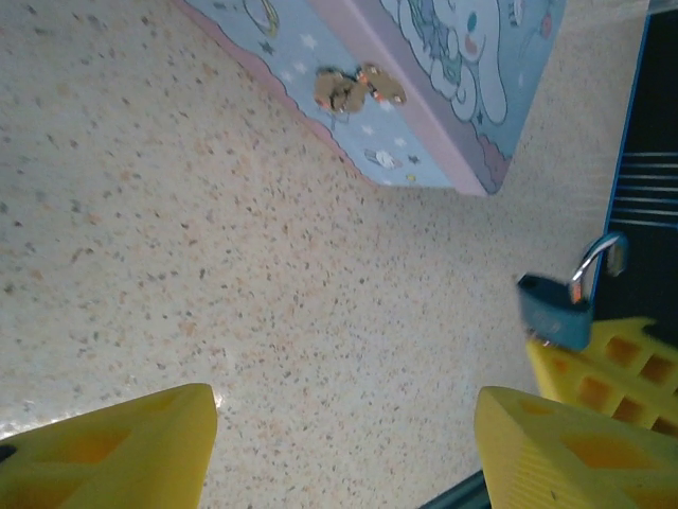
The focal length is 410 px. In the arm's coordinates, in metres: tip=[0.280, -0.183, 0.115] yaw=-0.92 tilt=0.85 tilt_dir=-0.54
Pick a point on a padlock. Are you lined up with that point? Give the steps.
Padlock: pixel (556, 312)
Where the gripper would land if lowered straight down: (155, 305)
Offset right in the image ≈ 0.085 m
Offset up in the image ≈ 0.006 m
Image right, in the arm's axes = (cos(yaw), sin(yaw)) = (cos(-0.92), sin(-0.92)) = (0.606, -0.796)
Image up, in the arm's axes = (-sin(yaw), cos(yaw)) = (0.796, 0.606)
Move = offset right × image right + offset up × image up = 0.085 × (0.606, -0.796) + 0.006 × (0.796, 0.606) = (0.056, -0.064) m
Goal = tip + move = (0.280, -0.183) + (0.056, -0.064) = (0.336, -0.247) m
Length of the move = √(0.056² + (-0.064)²) = 0.085 m
Lined up (within 0.02 m)? 0.085 ≥ 0.02, so no
